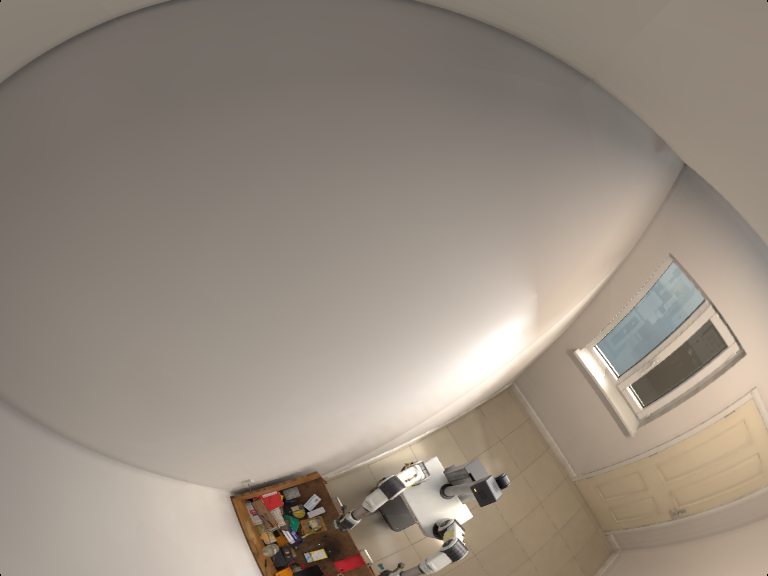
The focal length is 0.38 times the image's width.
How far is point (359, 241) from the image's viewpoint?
31.4 centimetres

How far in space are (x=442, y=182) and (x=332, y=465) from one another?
1.749 m

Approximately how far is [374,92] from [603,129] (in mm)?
450

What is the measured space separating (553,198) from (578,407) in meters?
2.379

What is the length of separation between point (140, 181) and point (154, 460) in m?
0.758

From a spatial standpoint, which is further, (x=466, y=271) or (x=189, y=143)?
(x=466, y=271)

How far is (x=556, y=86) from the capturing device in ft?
0.834

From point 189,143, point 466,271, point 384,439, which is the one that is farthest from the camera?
point 384,439

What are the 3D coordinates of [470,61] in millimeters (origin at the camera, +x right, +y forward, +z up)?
(80, 201, 209)

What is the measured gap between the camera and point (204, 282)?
9.85 inches

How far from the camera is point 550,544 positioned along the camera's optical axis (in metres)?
1.591

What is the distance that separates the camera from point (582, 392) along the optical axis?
1.911m

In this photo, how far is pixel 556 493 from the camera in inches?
76.93

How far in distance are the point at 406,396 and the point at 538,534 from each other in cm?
243.9

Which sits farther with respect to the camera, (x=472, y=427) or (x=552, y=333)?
(x=472, y=427)

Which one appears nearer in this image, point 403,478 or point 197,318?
point 197,318

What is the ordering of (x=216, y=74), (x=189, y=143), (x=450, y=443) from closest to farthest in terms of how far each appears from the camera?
1. (x=216, y=74)
2. (x=189, y=143)
3. (x=450, y=443)

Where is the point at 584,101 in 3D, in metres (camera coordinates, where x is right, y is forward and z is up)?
(0.296, 0.290, 0.275)

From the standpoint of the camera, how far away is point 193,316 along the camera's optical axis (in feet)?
0.890

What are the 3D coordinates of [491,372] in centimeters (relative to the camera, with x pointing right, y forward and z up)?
(57.7, 143.3, -45.4)

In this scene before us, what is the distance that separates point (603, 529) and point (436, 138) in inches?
145.88

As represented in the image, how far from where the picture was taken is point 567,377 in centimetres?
204.7

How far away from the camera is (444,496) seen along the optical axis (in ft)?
3.935
